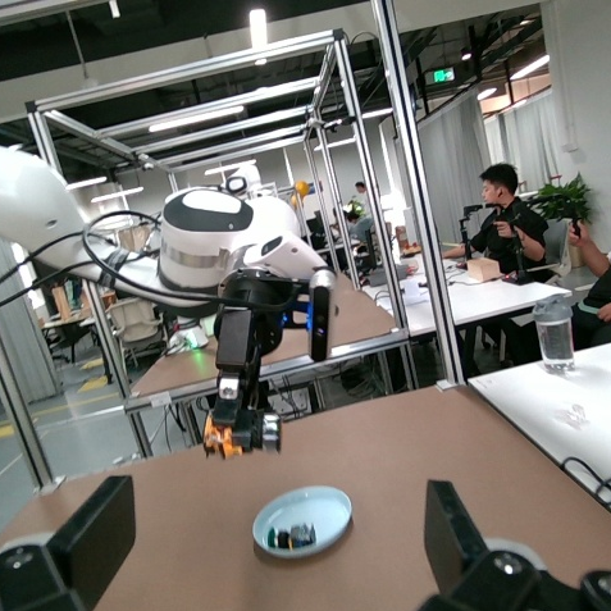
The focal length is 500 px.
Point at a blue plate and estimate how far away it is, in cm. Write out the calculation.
Pixel: (320, 506)
Endpoints: (253, 538), (351, 506)
Apparent size = sqrt((351 - 253)^2 + (538 - 506)^2) = 103 px
Real size ≈ 18.4 cm
Distance from the camera = focal length * real size / apparent size = 500 * 18.4 / 103 = 89.3 cm
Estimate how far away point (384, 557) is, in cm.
78.0
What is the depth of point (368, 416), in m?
1.303
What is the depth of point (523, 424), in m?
1.085
